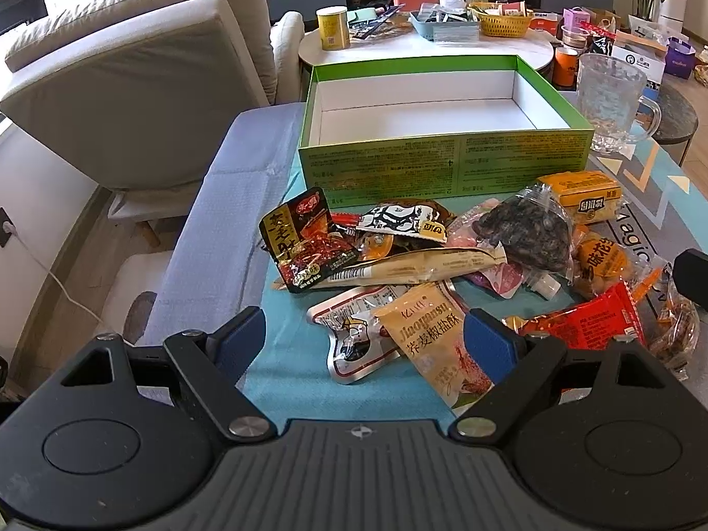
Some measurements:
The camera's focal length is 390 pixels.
Q: Against the red-and-black packet at x=302, y=237 as a reference, what is the depth of the green box at x=397, y=106 relative to the camera? Answer farther or closer.
A: farther
Q: Is the red-and-black packet at x=302, y=237 narrow enough for a parallel gripper with a 4 centimeters stroke? Write 1 for yes and 0 for no.
A: 0
Q: Which side of the red-and-black packet at x=302, y=237 is the yellow packet at x=423, y=321 on in the image, left or right?
A: right
Q: Is the yellow packet at x=423, y=321 farther from the camera or closer to it than the green box at x=397, y=106?
A: closer
Q: Up or down in the image: which way must the green box at x=397, y=106 move to reach the red-and-black packet at x=302, y=237?
A: down
